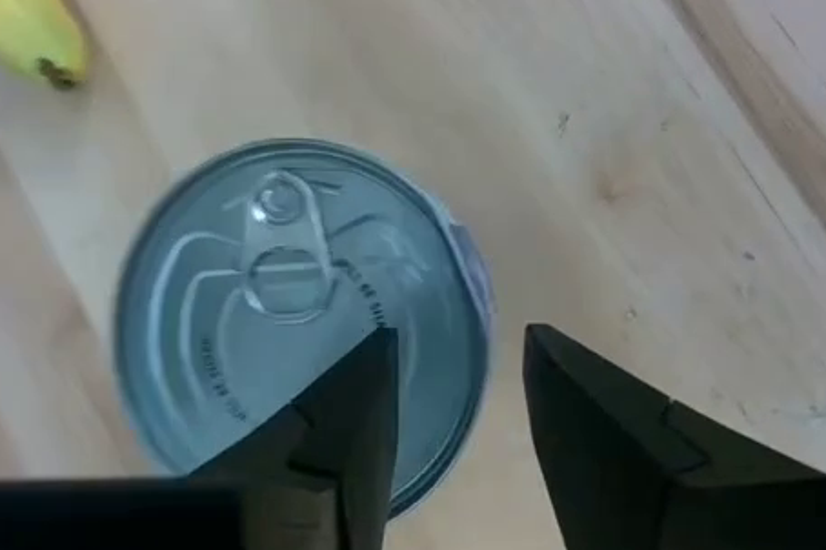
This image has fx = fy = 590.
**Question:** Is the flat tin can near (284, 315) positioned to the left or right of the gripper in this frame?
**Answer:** For the flat tin can near (284, 315), it's left.

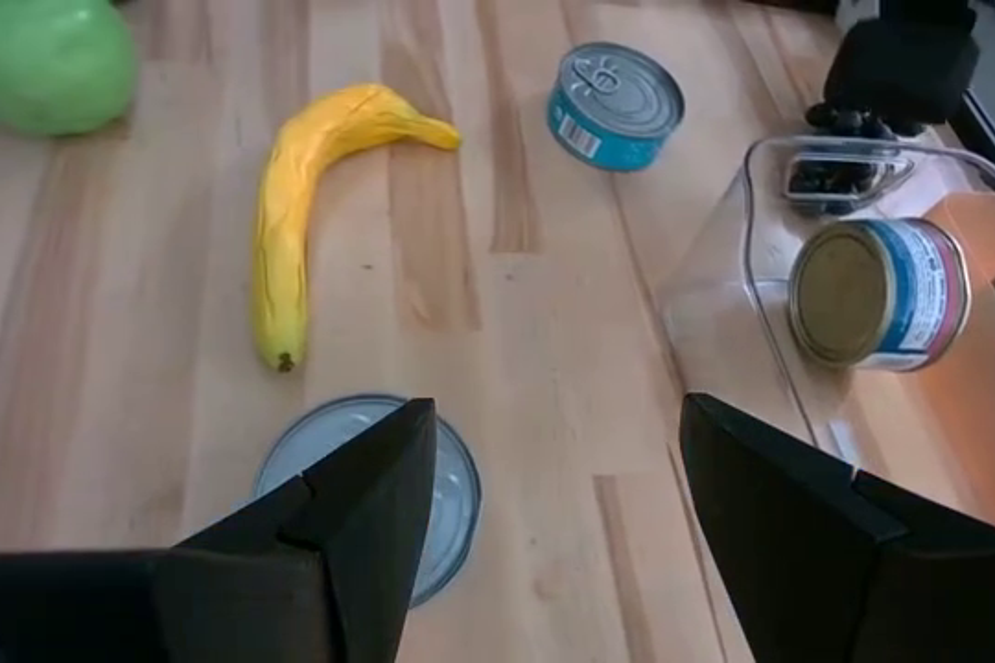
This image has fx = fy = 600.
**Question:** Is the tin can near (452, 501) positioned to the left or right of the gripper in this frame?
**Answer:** For the tin can near (452, 501), it's left.

